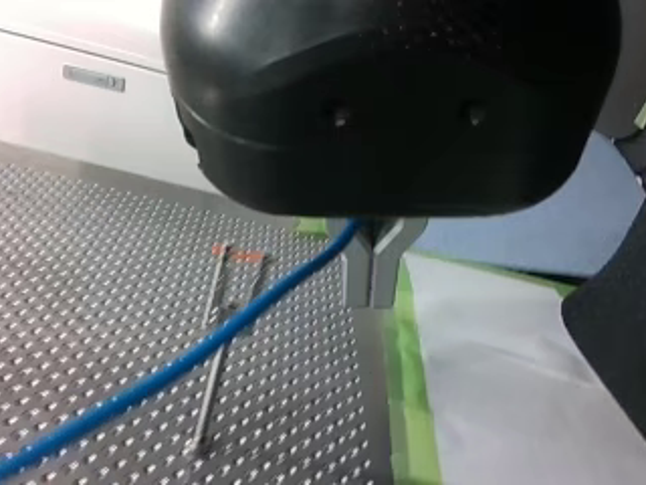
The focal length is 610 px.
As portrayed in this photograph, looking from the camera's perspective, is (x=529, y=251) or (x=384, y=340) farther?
(x=529, y=251)

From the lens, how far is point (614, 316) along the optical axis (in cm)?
79.6

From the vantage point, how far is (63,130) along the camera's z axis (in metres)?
1.254

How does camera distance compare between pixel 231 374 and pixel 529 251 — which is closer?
pixel 231 374

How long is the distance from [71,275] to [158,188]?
9.72 inches

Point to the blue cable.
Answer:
[190, 358]

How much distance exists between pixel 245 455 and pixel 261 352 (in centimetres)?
12.8

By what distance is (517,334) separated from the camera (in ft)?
2.463

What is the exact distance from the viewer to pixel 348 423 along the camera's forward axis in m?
0.512

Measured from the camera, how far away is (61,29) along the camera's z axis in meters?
1.228

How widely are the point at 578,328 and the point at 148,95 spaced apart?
89.7 cm

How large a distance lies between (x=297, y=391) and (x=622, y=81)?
1007 millimetres

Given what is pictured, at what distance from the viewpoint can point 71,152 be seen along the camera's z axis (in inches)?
49.94

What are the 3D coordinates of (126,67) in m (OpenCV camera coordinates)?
(-0.382, -0.339, 1.207)

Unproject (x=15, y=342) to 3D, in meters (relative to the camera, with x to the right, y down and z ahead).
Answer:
(-0.246, 0.080, 0.489)

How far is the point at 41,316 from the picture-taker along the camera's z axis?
1.729 feet

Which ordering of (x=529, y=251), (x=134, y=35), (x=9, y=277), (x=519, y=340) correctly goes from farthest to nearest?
1. (x=134, y=35)
2. (x=529, y=251)
3. (x=519, y=340)
4. (x=9, y=277)

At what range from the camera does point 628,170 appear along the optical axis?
119.5 cm
